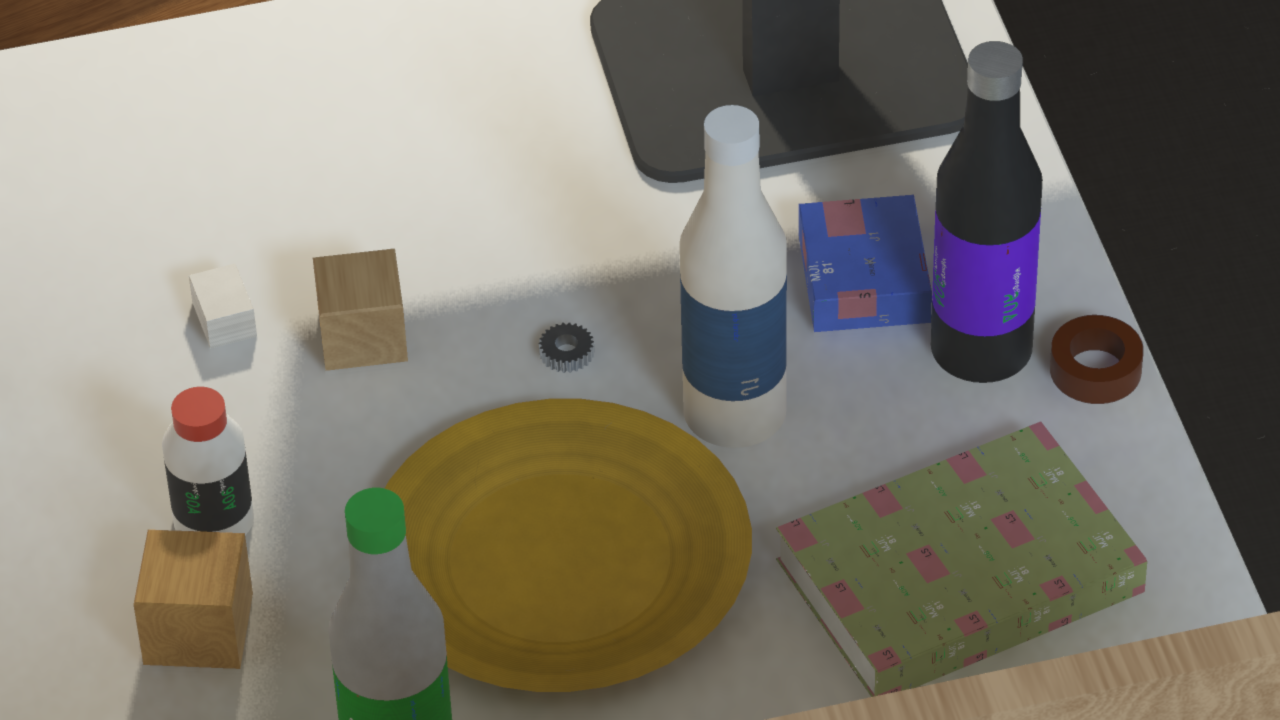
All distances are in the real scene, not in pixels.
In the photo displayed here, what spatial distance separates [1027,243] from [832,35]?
0.264 meters

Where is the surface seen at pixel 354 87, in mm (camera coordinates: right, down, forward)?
(-178, -170, 2814)

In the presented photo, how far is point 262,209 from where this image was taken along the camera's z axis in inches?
107.99

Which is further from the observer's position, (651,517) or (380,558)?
(651,517)

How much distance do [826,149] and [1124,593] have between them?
15.27 inches

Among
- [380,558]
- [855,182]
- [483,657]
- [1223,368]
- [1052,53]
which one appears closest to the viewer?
[380,558]

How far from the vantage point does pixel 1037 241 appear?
8.442 ft

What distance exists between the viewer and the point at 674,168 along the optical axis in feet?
9.005

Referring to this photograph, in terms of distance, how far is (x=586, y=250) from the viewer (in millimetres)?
2713

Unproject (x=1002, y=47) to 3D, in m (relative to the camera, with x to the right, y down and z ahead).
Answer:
(0.200, -0.173, 2.490)

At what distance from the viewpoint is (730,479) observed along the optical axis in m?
2.562

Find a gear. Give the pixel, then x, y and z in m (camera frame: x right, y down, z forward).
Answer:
(565, 338), at (-0.044, -0.013, 2.657)

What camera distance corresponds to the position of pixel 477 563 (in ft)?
8.340

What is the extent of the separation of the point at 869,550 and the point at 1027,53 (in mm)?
1562

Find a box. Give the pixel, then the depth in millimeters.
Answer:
[864,263], 2662 millimeters

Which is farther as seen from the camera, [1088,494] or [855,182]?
[855,182]

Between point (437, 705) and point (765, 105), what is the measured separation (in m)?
0.571

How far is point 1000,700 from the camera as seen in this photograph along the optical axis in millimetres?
1777

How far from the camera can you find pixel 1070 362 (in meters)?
2.616
